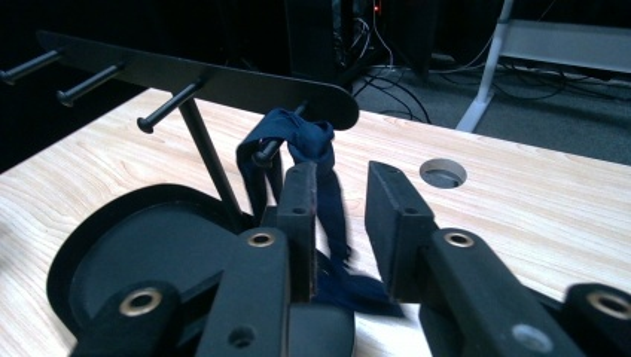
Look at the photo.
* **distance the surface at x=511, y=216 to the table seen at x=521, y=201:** 2.5 cm
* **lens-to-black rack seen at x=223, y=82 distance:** 16.8 cm
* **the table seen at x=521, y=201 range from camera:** 31.7 cm
